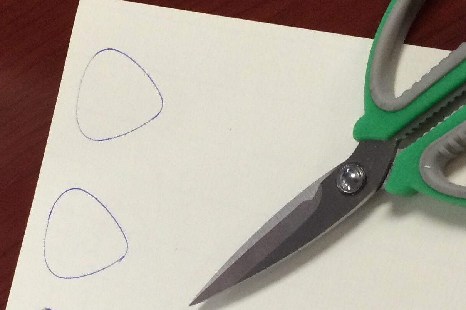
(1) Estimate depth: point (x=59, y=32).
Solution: 13.5 inches
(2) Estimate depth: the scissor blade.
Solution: 11.2 inches
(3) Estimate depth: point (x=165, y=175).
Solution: 12.7 inches
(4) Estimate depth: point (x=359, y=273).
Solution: 11.5 inches
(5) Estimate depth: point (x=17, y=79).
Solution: 13.8 inches
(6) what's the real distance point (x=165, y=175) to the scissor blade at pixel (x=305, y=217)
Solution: 2.3 inches
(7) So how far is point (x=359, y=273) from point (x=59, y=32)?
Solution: 5.7 inches
